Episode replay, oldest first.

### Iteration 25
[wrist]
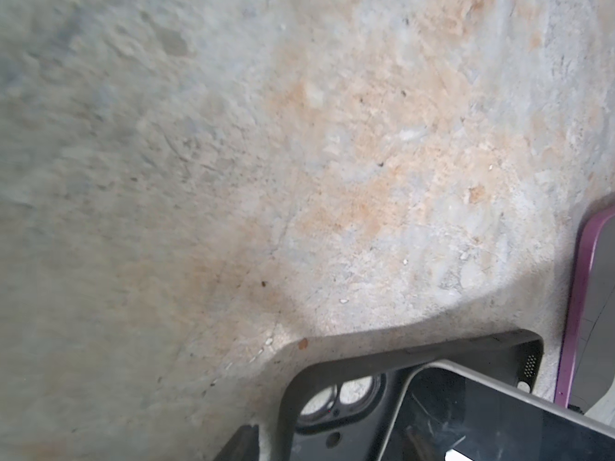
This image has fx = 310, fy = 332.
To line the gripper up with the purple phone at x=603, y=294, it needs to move 17.0 cm right.
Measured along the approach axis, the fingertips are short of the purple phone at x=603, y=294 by 9.9 cm.

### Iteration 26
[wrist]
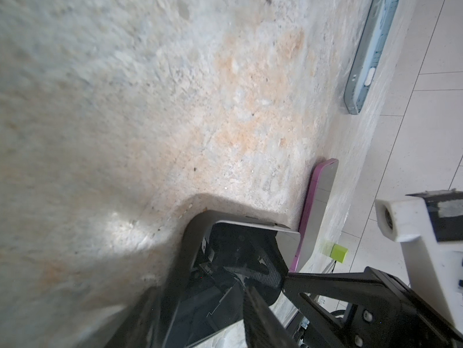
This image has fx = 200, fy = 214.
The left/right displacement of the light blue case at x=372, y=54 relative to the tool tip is 21.5 cm right.

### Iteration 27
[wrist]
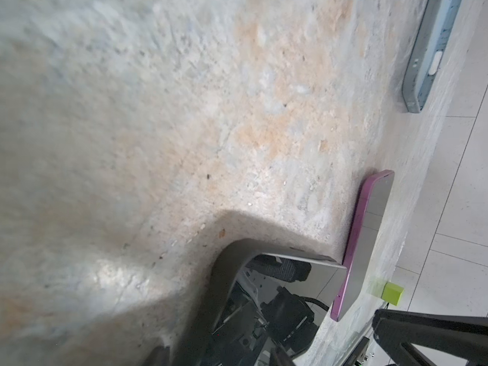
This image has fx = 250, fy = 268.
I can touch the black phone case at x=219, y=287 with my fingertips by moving 0.1 cm right, 1.9 cm up and 1.6 cm forward.
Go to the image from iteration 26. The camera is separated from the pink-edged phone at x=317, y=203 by 24.6 cm.

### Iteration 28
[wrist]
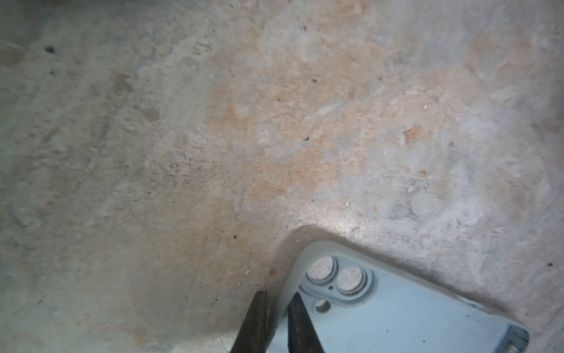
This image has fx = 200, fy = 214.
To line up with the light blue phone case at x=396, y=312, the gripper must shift right.
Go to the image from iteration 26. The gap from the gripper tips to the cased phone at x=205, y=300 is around 1.8 cm.
